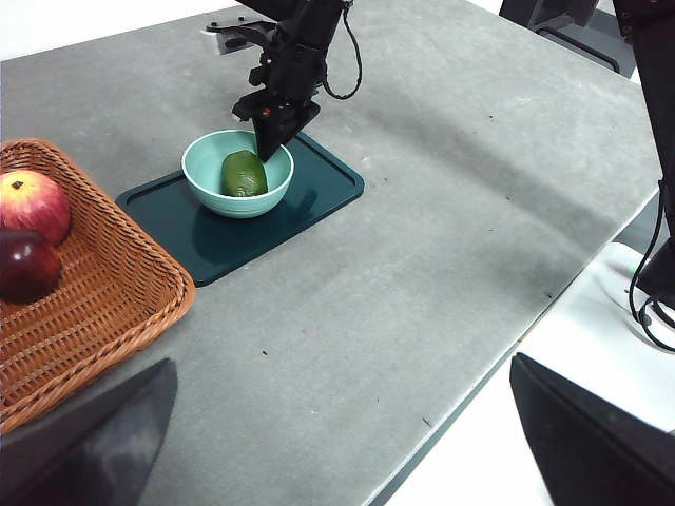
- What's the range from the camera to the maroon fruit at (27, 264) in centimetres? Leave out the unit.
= 41.1
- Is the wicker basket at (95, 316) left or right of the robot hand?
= left
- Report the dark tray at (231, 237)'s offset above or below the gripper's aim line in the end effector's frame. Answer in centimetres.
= down 10.0
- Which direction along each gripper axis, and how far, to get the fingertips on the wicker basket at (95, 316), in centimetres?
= left 22.9; down 13.7; forward 28.6
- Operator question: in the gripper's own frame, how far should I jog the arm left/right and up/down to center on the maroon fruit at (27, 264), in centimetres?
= left 27.2; down 8.2
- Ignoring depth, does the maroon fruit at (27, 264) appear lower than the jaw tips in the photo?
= no
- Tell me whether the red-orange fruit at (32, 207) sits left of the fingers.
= yes
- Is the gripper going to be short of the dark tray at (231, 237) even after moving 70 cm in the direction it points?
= no
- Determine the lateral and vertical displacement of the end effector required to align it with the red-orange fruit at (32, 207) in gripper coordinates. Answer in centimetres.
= left 28.6; down 4.3
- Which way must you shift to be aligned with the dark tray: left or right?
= left
